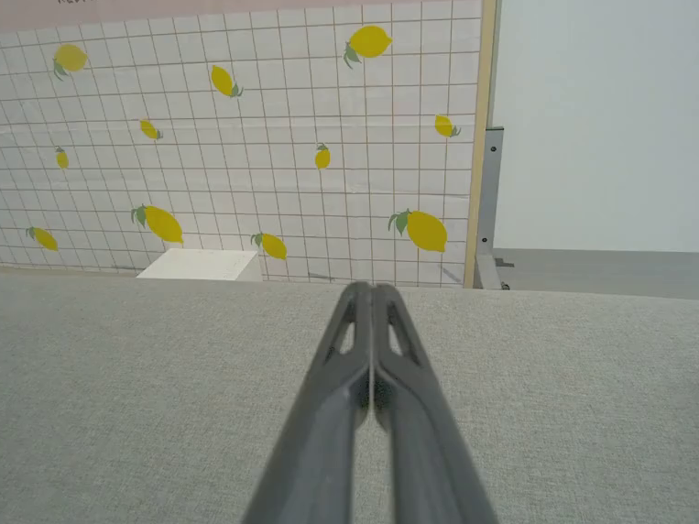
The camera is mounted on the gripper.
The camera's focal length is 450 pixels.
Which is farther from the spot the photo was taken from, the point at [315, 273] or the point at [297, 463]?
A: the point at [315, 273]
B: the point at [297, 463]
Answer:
A
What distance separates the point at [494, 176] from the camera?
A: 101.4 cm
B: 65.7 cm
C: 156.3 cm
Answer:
A
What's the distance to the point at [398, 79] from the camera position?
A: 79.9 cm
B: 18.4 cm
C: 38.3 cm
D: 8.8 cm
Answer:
A
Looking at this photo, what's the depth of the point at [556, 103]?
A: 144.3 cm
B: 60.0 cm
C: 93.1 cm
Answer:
C
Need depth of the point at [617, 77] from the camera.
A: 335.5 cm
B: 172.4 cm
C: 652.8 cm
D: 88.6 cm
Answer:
D
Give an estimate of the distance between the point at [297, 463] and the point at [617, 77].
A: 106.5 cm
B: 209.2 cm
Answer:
A
